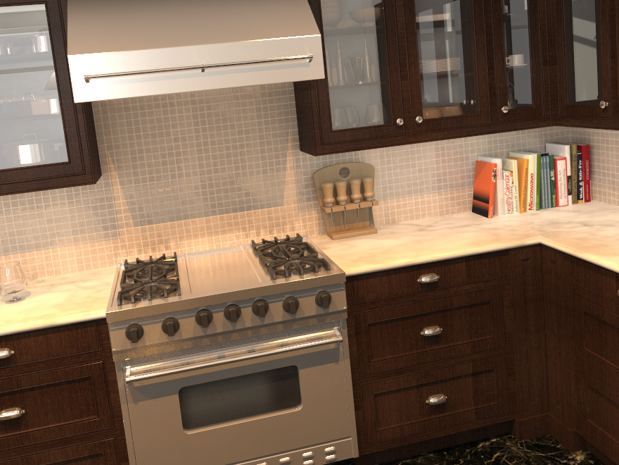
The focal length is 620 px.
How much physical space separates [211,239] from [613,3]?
2032 millimetres

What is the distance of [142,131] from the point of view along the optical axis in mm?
2814

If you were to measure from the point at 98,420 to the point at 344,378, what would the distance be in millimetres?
964

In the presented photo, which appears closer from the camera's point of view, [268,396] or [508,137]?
[268,396]

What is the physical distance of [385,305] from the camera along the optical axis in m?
2.61

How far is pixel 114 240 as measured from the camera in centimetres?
289

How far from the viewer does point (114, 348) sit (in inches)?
91.8

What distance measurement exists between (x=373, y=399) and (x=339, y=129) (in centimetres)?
115

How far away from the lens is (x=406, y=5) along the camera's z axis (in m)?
2.68

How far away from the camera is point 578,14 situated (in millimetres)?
2668

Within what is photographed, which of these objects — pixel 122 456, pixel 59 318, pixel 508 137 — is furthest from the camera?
pixel 508 137

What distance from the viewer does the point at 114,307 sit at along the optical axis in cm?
232

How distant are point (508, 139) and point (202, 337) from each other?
190cm

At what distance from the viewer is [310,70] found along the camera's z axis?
7.69ft

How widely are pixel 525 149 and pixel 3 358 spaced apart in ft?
8.61

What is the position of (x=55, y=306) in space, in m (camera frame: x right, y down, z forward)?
(-0.98, 0.28, 2.43)

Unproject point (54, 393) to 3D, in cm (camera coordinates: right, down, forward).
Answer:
(-95, 59, 238)

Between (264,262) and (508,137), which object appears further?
(508,137)

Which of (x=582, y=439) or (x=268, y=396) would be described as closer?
(x=268, y=396)

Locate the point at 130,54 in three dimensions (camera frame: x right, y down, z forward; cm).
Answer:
(-65, -64, 218)

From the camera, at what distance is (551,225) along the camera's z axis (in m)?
2.87

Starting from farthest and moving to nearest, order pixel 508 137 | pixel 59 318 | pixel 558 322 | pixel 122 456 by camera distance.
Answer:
pixel 508 137 > pixel 558 322 > pixel 122 456 > pixel 59 318

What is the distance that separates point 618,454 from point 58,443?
2.12 m
